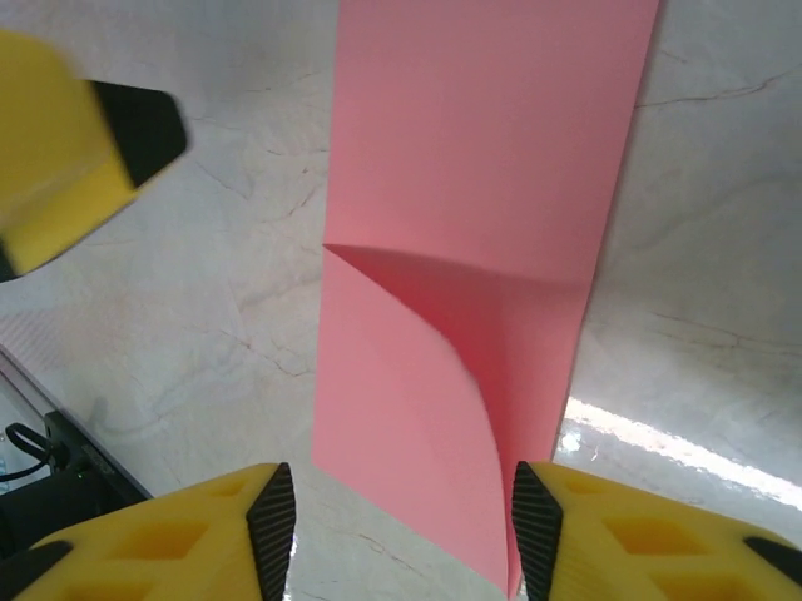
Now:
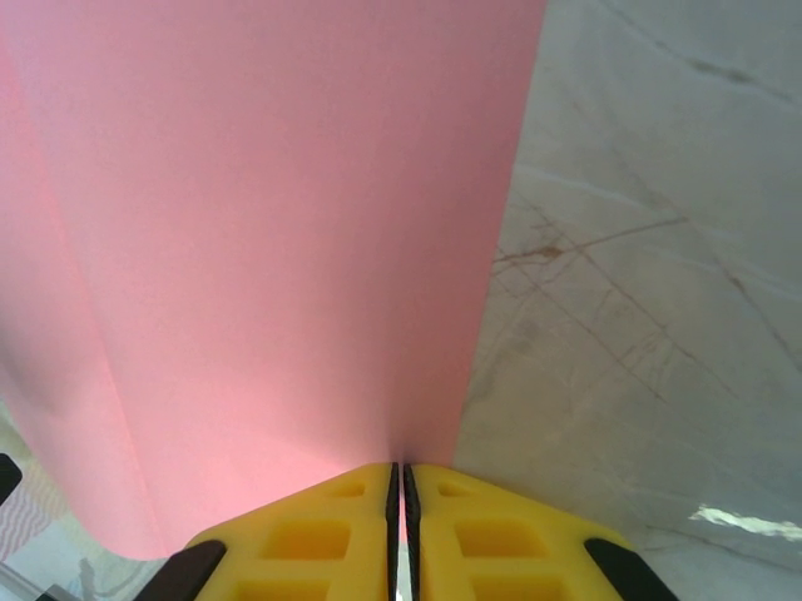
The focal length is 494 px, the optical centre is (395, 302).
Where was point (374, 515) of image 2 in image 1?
on the gripper
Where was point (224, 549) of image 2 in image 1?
on the gripper
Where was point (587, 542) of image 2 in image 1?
on the gripper
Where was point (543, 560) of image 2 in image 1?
on the gripper
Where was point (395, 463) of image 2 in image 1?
on the gripper
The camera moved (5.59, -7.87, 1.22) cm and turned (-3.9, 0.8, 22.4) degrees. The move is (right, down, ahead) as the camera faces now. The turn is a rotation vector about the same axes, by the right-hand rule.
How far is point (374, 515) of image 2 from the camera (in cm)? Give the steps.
Same point in image 1: it moves with the camera, so can't triangulate
Estimated depth ~ 6.9 cm
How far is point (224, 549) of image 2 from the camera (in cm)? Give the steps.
Same point in image 1: it moves with the camera, so can't triangulate
Estimated depth ~ 6.2 cm
